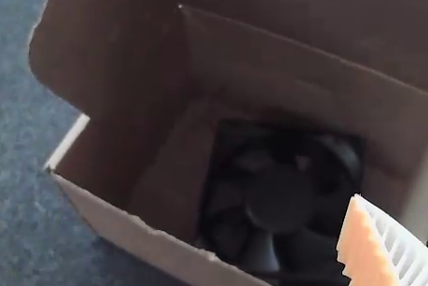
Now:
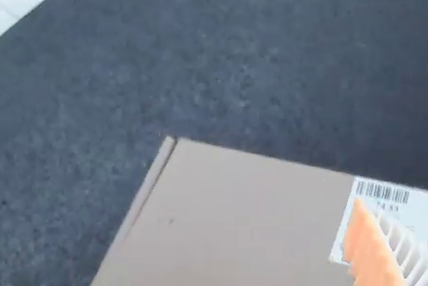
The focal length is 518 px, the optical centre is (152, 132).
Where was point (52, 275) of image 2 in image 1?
[17, 189]
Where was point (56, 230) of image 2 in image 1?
[22, 147]
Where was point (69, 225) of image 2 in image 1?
[34, 143]
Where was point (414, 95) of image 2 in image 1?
hidden
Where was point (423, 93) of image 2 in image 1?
hidden
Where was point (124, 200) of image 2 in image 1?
hidden
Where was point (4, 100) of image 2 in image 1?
out of view
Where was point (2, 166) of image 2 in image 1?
out of view
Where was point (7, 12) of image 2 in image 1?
out of view
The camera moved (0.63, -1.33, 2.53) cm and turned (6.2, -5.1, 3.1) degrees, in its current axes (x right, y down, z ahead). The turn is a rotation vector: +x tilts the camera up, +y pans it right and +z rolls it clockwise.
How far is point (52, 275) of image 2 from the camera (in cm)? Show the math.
Match in image 1: (17, 189)
Lens distortion: too large to triangulate
Depth ≈ 33.9 cm
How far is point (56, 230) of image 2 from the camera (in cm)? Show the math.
Match in image 1: (22, 147)
Lens distortion: too large to triangulate
Depth ≈ 36.3 cm
